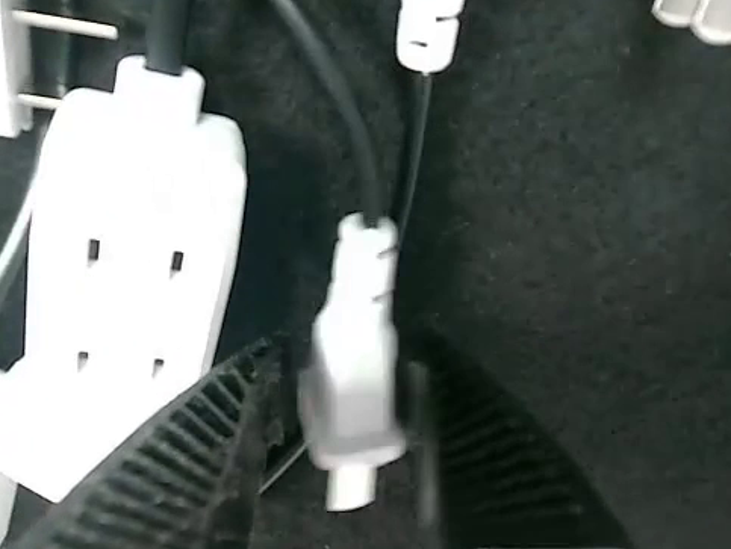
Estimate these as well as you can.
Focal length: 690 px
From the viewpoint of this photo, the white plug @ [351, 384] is 129 mm away.
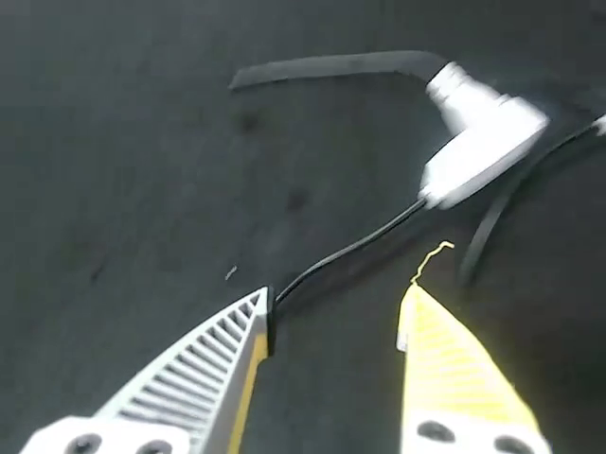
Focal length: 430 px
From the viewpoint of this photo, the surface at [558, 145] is 212 mm away.
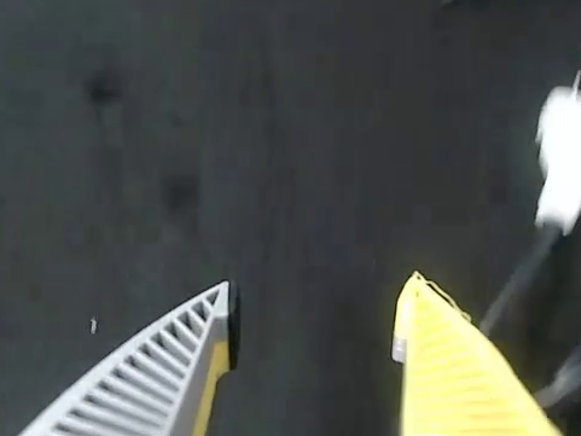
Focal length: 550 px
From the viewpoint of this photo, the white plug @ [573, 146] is 166 mm away.
